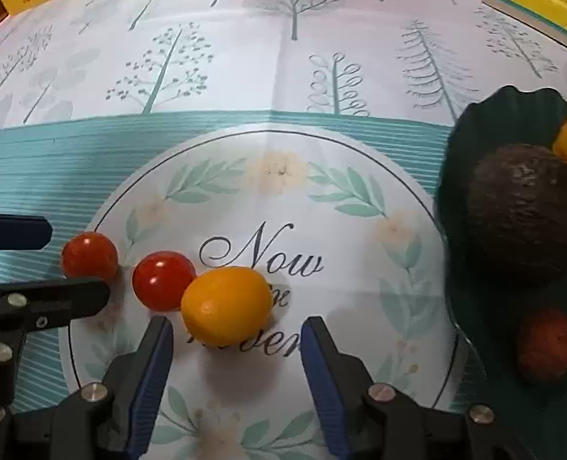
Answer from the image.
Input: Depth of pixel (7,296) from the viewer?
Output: ~89 mm
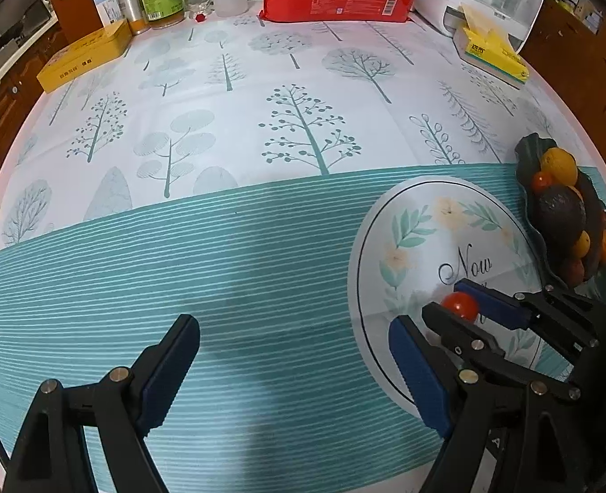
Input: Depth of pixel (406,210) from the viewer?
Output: ~204 mm
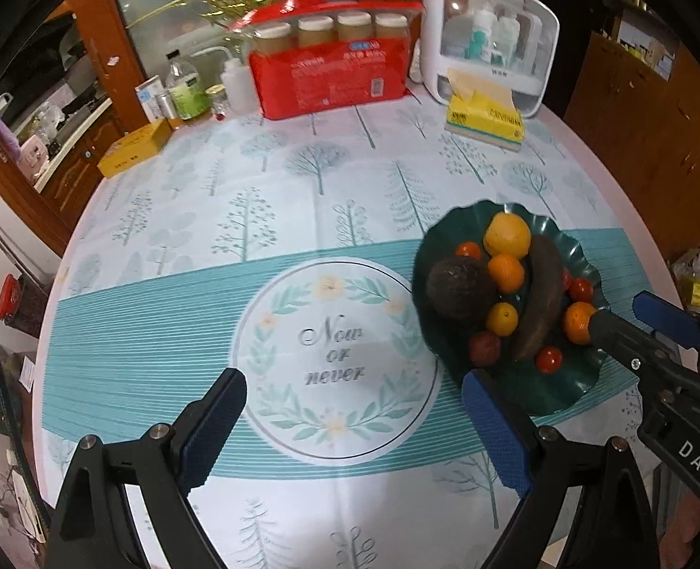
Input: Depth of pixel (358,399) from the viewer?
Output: ~235 mm
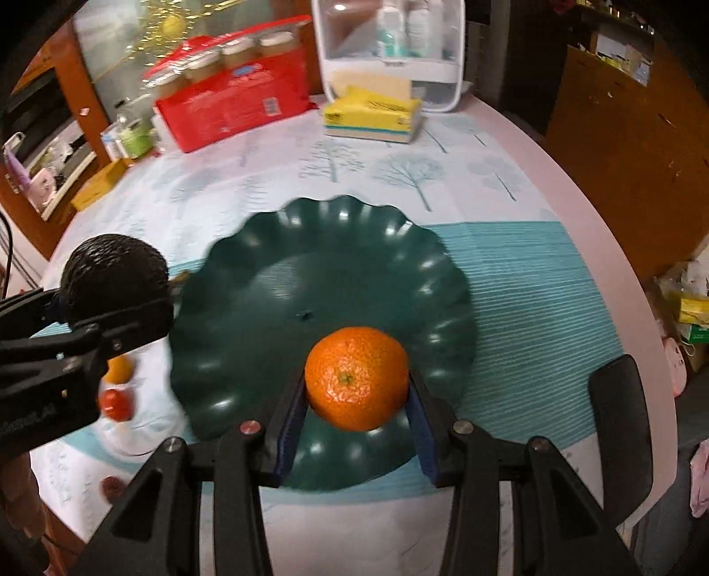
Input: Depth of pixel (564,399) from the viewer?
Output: ~159 mm
